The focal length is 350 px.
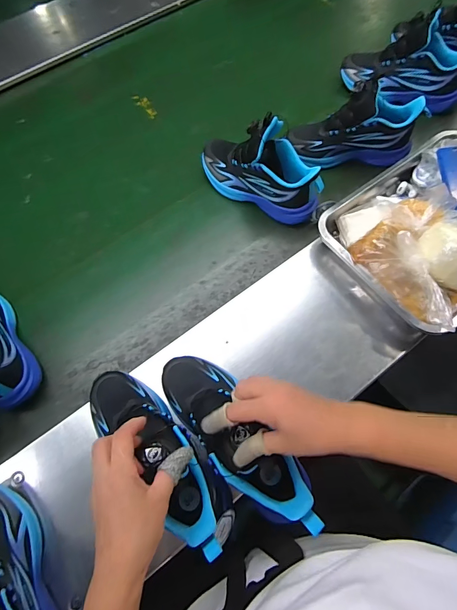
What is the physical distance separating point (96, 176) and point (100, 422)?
20.30 inches

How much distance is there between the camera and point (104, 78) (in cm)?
84.6

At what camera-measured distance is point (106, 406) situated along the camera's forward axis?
0.470 meters

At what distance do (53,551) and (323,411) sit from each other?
0.410m

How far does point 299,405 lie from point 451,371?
79.1cm

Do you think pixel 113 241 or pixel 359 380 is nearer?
pixel 359 380

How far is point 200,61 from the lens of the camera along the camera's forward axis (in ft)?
2.823

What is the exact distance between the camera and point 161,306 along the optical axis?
0.609 m

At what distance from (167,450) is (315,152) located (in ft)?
1.929

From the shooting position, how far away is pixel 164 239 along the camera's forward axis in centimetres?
67.4

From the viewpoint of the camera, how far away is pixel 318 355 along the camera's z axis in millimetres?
540

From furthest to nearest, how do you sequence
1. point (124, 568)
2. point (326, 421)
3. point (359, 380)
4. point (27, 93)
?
point (27, 93) → point (359, 380) → point (326, 421) → point (124, 568)

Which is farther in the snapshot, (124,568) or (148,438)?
(148,438)

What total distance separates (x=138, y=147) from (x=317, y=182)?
0.415m

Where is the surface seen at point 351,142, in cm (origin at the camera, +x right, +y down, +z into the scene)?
(22.7, -29.9, 64.8)

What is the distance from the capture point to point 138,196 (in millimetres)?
719

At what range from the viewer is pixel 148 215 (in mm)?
702

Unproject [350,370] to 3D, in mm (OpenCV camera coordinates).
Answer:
(186, 99, 538)

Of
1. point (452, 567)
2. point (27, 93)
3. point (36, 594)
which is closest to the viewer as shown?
point (452, 567)

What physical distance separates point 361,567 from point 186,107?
86.7cm

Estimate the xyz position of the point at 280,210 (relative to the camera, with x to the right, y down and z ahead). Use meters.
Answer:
(0.094, -0.172, 0.637)

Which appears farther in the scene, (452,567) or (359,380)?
(359,380)

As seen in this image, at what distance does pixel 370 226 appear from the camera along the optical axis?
55.9cm
